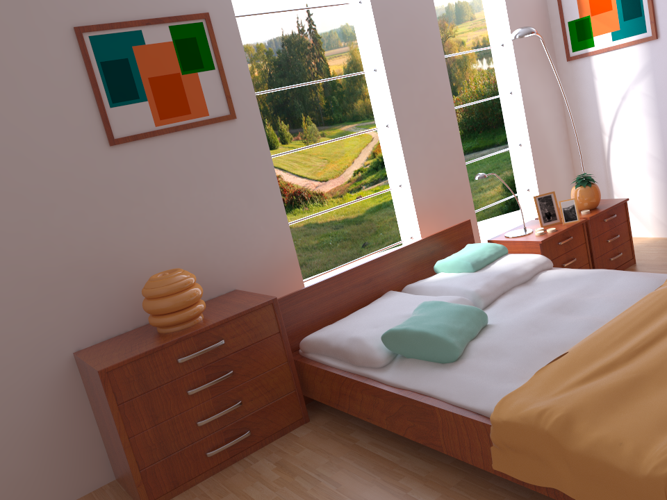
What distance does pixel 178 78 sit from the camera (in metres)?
2.89

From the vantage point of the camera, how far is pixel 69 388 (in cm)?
265

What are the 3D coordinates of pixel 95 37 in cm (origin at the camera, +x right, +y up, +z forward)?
(-104, 93, 267)

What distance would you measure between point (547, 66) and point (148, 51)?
297 cm

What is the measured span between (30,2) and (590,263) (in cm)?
318

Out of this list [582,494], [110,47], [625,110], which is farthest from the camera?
[625,110]

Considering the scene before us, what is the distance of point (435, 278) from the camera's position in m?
3.29

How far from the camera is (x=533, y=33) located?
3714 mm

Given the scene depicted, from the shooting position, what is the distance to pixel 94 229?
2.69 meters

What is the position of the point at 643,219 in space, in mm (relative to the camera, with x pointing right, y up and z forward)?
(2200, 220, 4402)

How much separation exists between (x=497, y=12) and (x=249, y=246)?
254 centimetres

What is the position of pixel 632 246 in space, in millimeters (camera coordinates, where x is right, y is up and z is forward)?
(1889, 24, 3912)

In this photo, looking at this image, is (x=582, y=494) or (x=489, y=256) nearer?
(x=582, y=494)

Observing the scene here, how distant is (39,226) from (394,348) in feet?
5.13

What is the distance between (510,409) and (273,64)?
431cm

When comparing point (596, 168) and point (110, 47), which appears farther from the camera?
point (596, 168)

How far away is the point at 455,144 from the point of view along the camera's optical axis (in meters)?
3.97

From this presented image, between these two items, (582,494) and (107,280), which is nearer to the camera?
(582,494)

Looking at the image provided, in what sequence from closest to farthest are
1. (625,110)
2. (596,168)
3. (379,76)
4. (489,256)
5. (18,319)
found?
(18,319) < (489,256) < (379,76) < (625,110) < (596,168)

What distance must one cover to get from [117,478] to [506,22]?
3685 mm

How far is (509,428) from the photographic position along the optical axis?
6.16 ft

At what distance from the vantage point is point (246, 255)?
10.3 feet

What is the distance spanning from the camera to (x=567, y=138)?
15.3 ft
